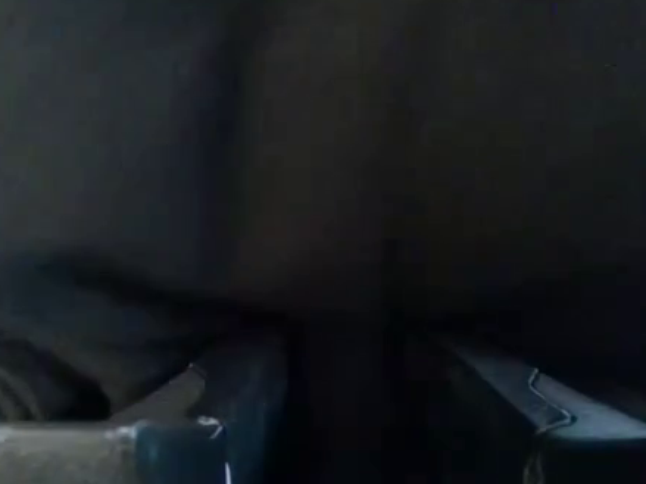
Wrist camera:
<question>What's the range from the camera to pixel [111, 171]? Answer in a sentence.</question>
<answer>The camera is separated from pixel [111, 171] by 9.3 centimetres.</answer>
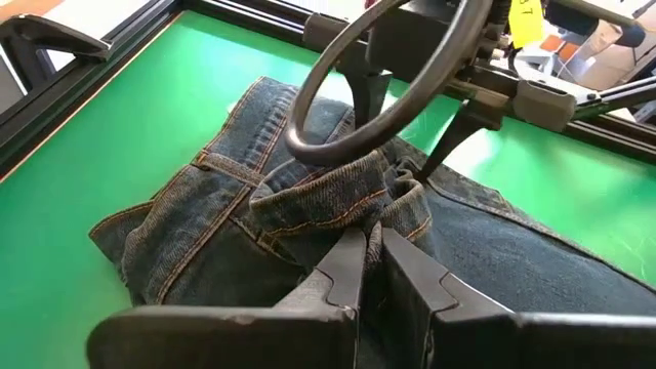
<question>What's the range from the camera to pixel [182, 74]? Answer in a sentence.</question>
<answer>The camera is separated from pixel [182, 74] by 33.5 centimetres.</answer>
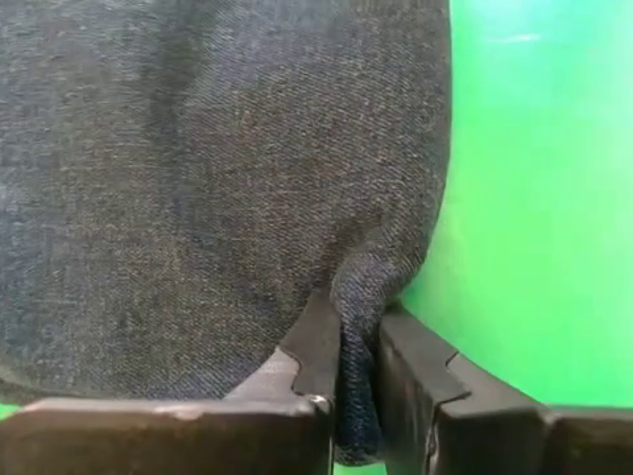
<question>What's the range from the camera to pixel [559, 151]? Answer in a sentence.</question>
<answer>The camera is separated from pixel [559, 151] by 11.1 centimetres.</answer>
